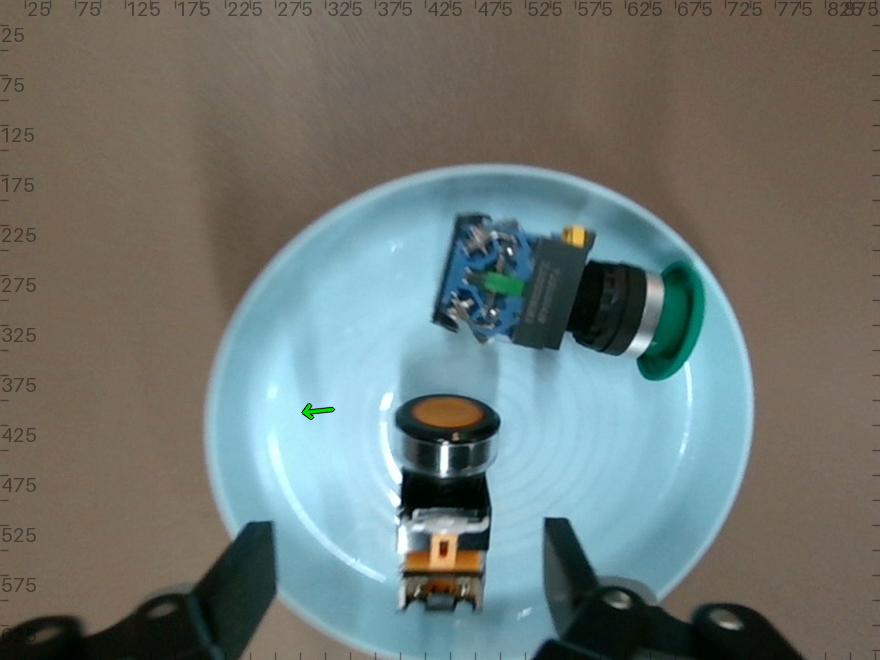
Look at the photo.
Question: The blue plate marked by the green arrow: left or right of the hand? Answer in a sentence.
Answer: For alignment with the blue plate marked by the green arrow, the direction of travel is left.

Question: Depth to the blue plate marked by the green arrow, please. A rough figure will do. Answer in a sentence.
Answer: Measured from the camera, the blue plate marked by the green arrow is 19 centimetres away.

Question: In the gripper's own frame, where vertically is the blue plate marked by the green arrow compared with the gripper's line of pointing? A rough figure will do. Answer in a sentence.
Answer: Aligning the fingers with the blue plate marked by the green arrow, as seen in the wrist camera, takes a vertical move of 3 centimetres up.

